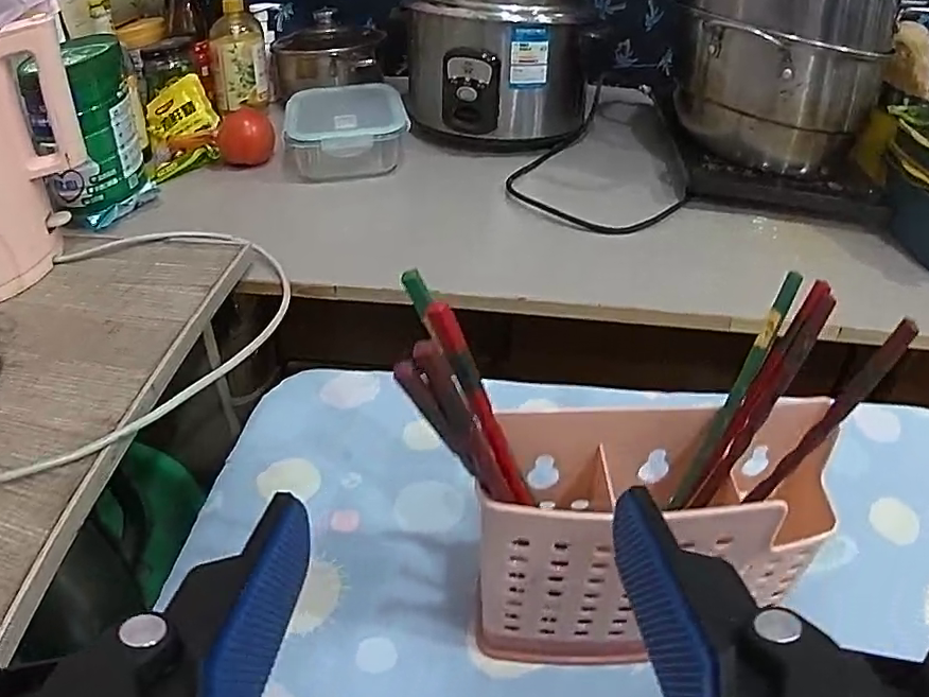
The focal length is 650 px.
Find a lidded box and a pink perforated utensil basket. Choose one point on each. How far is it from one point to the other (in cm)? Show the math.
Lidded box: pixel (345, 129), depth: about 70.2 cm
Pink perforated utensil basket: pixel (565, 563), depth: about 27.7 cm
Difference across the image: about 37.2 cm
Depth difference = 70.2 - 27.7 = 42.5 cm
Distance = sqrt(difference across the image^2 + depth difference^2) = sqrt(37.2^2 + 42.5^2) = 56.5 cm
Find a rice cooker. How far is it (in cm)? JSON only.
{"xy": [494, 55], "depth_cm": 71.1}
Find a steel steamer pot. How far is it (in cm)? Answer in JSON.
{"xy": [787, 32], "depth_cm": 57.1}
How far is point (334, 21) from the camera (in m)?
0.912
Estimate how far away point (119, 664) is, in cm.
6.5
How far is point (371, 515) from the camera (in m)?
0.421
